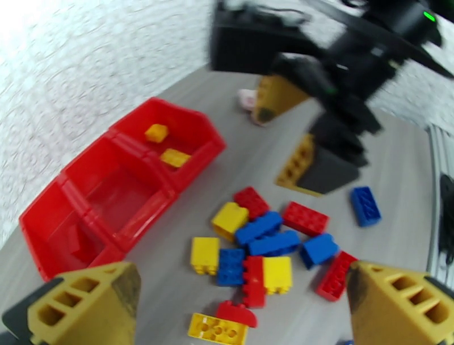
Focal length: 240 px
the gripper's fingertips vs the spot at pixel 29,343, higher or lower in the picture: Higher.
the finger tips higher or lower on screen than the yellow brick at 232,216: Lower.
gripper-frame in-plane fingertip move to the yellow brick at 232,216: Left: 0.8 cm, down: 12.0 cm.
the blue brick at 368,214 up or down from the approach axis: Down.
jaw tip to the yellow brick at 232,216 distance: 22.3 cm.
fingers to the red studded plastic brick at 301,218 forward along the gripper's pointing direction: 18.8 cm.
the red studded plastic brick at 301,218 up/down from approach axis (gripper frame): Down: 12.7 cm.
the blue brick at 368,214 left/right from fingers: Right: 19.5 cm.
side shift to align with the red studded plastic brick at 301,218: Right: 8.7 cm.
